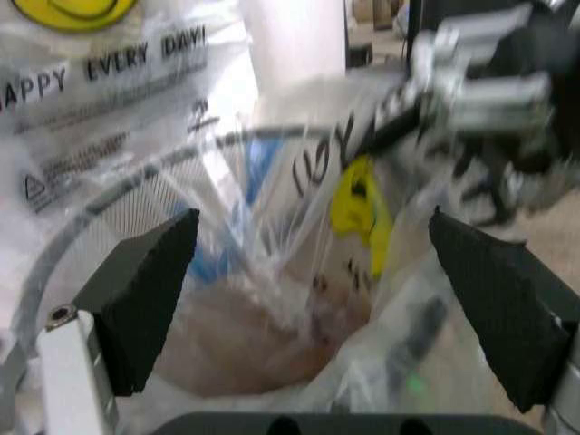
The distance between the lens and pixel [208, 213] is 28 centimetres.
In camera coordinates, pixel [325, 21] has a depth of 59 centimetres.
The direct distance between pixel [560, 49] and pixel [470, 48] works out to 4 centimetres.
